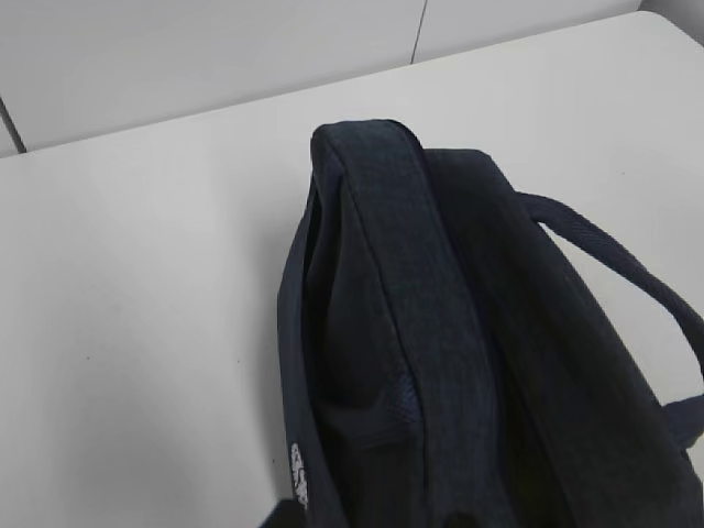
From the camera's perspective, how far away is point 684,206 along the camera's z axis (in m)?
0.516

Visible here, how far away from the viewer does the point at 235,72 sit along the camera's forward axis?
20.11 inches

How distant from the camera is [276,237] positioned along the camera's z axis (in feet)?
1.484

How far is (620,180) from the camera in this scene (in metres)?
0.525

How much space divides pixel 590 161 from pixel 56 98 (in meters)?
0.484

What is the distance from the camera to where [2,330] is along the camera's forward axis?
0.389m

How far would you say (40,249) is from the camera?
426mm

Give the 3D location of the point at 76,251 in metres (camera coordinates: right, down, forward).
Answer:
(-0.217, 0.004, 0.428)

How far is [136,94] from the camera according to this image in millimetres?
479

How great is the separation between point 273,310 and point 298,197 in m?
0.111

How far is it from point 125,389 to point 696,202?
1.719 ft

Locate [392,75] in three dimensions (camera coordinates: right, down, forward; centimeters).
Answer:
(4.2, -18.2, 57.5)

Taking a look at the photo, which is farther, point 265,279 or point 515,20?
point 515,20

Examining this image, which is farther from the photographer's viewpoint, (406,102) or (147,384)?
(406,102)

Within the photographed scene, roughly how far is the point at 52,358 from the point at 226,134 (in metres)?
0.237

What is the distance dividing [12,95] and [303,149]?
0.234 meters

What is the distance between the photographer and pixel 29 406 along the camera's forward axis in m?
0.364

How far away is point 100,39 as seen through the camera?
423 mm

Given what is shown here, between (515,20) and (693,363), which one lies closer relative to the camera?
(693,363)

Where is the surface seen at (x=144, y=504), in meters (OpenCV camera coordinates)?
(-0.130, 0.161, 0.342)

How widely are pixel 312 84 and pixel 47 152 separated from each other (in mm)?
256
